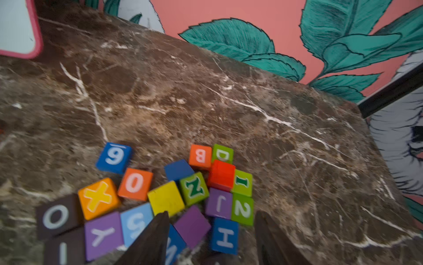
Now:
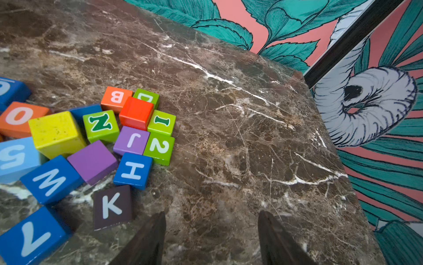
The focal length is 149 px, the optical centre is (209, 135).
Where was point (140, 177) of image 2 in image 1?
[232, 245]
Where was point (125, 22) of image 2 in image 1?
[190, 66]
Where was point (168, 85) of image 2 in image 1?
[234, 133]
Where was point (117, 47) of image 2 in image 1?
[187, 94]
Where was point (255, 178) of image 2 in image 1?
[327, 239]
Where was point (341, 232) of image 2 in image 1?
out of view
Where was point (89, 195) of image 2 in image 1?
[189, 259]
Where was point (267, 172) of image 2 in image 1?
[337, 232]
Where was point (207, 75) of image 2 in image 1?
[266, 118]
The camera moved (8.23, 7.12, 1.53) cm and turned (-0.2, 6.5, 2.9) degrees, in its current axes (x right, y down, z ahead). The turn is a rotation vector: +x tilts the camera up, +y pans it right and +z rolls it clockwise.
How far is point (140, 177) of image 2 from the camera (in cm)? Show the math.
Same point in image 1: (232, 245)
Lens distortion: small, but non-square pixels can throw off triangulation
Estimated depth ≈ 15.0 cm
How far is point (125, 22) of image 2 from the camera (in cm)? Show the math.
Same point in image 1: (190, 66)
Lens distortion: small, but non-square pixels can throw off triangulation
Estimated depth ≈ 29.0 cm
